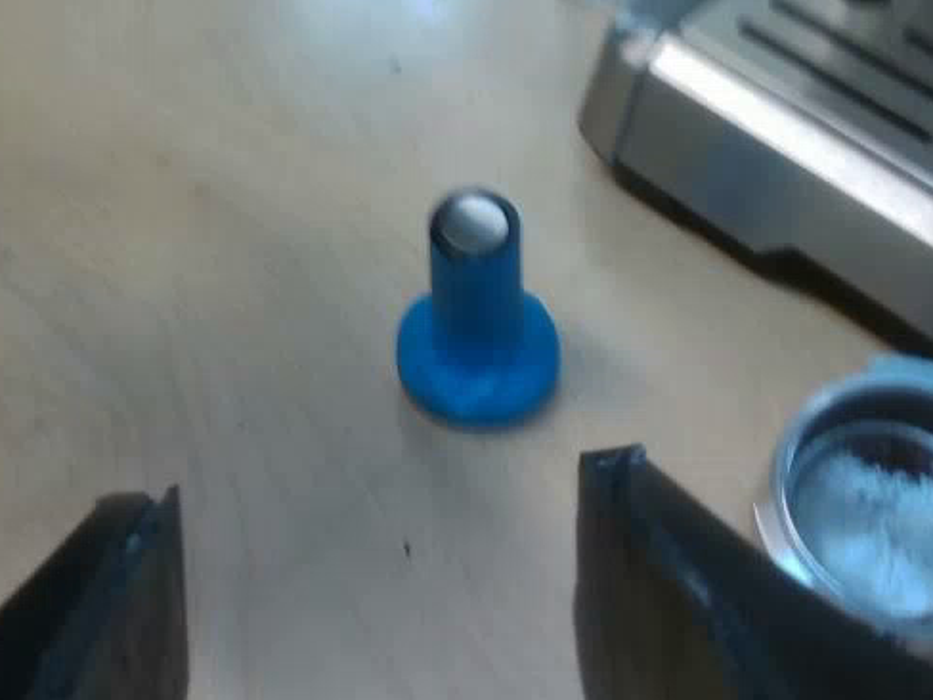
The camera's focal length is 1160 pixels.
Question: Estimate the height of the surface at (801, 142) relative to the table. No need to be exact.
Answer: 5 cm

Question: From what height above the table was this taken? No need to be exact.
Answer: 32 cm

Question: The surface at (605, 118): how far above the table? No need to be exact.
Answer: 3 cm

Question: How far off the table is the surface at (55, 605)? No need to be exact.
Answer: 23 cm

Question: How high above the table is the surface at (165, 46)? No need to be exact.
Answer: 0 cm

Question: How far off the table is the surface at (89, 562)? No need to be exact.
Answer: 22 cm

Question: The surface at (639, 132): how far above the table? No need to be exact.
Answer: 3 cm

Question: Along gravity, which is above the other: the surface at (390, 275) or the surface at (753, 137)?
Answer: the surface at (753, 137)

